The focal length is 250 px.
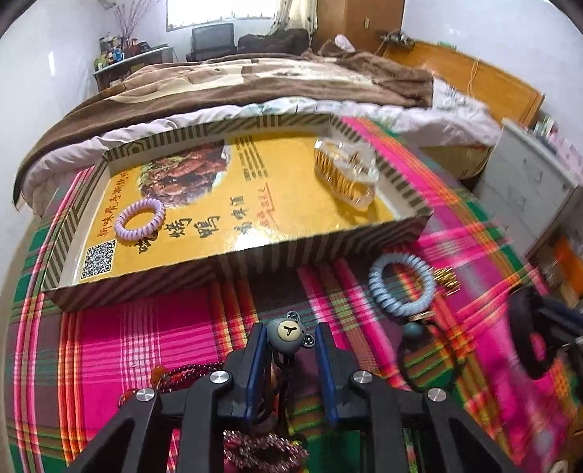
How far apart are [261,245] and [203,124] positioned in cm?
23.4

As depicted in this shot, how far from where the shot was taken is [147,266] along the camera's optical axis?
0.172 m

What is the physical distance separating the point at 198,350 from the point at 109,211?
19.4cm

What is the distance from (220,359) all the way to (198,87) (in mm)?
960

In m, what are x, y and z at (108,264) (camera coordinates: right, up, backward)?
(-0.158, -0.019, -0.170)

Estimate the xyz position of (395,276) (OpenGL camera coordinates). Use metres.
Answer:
(0.082, -0.030, -0.181)

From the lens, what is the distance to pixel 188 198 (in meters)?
0.226

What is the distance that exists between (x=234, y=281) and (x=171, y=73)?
126.7 centimetres

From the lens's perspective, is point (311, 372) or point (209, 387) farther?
point (311, 372)

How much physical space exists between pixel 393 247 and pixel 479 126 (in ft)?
3.432

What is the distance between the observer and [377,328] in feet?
0.495

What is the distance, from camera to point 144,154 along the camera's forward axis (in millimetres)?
284

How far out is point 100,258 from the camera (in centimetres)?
17.5

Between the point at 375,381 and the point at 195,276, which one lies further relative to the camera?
the point at 195,276

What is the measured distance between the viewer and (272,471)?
0.081m

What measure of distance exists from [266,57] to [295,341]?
201.7 centimetres

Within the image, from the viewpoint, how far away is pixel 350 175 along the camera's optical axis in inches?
8.02

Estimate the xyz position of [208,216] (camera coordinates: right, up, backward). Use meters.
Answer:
(-0.073, 0.019, -0.209)

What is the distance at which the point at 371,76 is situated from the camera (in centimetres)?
119.6

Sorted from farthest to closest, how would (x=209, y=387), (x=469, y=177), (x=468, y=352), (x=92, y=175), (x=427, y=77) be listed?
1. (x=427, y=77)
2. (x=469, y=177)
3. (x=92, y=175)
4. (x=468, y=352)
5. (x=209, y=387)

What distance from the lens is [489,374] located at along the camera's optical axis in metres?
0.120

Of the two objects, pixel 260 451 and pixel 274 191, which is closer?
pixel 260 451

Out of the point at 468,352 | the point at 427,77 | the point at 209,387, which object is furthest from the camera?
the point at 427,77
